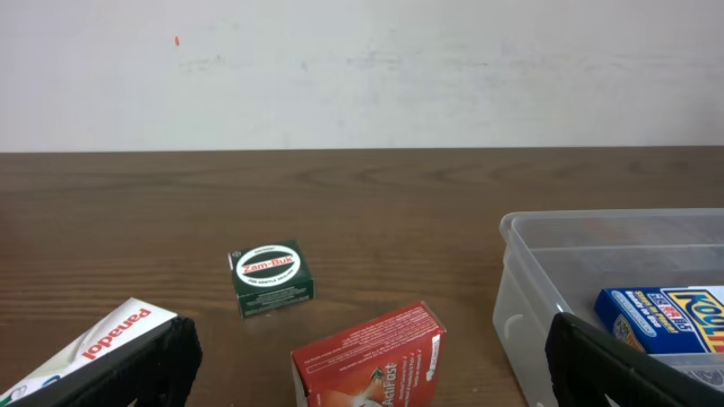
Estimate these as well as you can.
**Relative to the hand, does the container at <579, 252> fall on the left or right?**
Right

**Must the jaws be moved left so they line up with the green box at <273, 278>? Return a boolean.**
True

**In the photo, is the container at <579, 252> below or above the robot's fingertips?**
Above

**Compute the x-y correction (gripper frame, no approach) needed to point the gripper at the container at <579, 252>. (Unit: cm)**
16.9cm right; 8.8cm down

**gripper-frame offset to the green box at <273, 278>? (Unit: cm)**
7.8cm left; 12.3cm down; 18.2cm forward

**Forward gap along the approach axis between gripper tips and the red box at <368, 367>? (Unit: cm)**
6.6cm

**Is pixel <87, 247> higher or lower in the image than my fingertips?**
Higher

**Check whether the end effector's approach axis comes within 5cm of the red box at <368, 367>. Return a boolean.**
False

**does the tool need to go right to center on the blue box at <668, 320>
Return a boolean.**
True

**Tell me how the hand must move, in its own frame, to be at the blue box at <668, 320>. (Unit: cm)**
22.8cm right; 12.7cm down; 13.7cm forward

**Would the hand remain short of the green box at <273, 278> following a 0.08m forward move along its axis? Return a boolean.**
True

